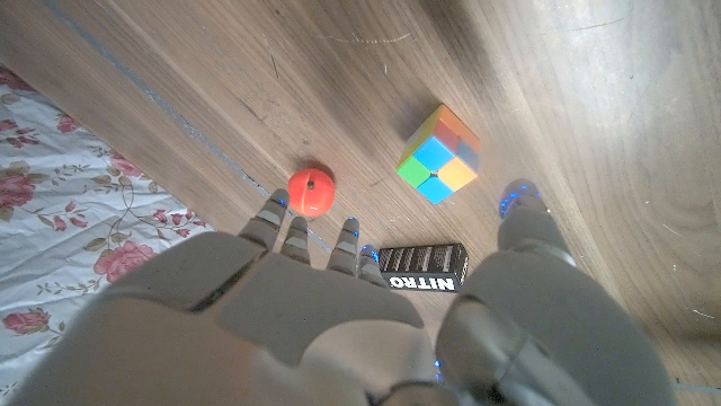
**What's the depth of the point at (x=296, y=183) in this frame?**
Approximately 30.7 centimetres

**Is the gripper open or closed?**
It is open.

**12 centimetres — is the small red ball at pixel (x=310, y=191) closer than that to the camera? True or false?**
False

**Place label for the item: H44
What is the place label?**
The place label is H44.

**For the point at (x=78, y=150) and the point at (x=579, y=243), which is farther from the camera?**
The point at (x=78, y=150)

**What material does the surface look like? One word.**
Wood

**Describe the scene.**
A grey robotic hand reaches over a wood-grain surface holding a small round red-orange object, a colorful cube puzzle and a black box marked NITRO. A white cloth with a pink and red floral pattern lies at the left side.

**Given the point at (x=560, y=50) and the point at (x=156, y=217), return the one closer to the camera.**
The point at (x=560, y=50)

